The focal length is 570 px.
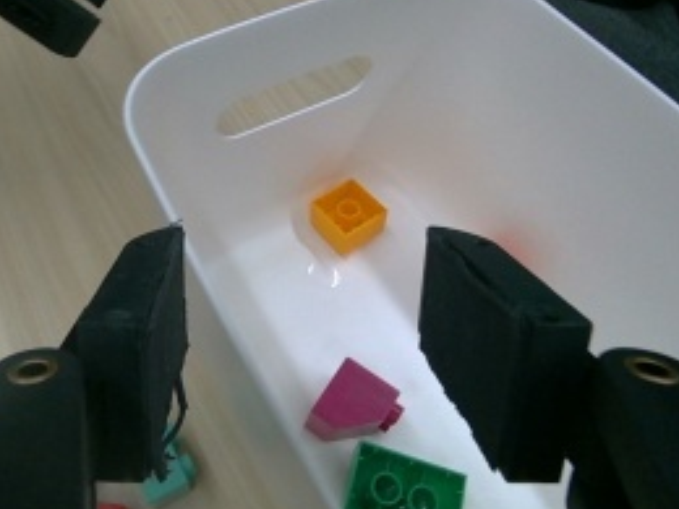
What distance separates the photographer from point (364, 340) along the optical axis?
311 millimetres

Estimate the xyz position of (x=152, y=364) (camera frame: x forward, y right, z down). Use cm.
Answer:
(7.1, -2.4, 1.4)

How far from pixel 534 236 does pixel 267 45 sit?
166mm

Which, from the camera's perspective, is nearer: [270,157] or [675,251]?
[675,251]

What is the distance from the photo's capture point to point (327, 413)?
0.254m

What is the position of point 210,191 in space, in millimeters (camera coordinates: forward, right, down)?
(276, -65, -31)

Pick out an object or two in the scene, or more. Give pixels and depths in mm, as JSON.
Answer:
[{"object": "magenta sloped brick", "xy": [356, 400], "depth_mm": 260}, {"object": "orange brick", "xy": [346, 215], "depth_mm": 333}, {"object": "green brick", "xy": [406, 492], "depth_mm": 256}]

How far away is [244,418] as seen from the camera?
9.45 inches

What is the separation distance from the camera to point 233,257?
0.317 metres

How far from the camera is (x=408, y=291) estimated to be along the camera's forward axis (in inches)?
12.97

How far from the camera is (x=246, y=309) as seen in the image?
30.6cm

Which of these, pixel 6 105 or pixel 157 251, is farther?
pixel 6 105

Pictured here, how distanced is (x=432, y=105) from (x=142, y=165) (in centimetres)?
18.2

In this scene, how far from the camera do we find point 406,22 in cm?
26.1

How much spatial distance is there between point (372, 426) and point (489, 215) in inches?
5.17

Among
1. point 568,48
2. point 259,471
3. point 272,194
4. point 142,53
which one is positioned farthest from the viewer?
point 142,53

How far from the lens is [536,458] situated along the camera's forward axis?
8.0 cm

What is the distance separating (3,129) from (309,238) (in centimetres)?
21.4
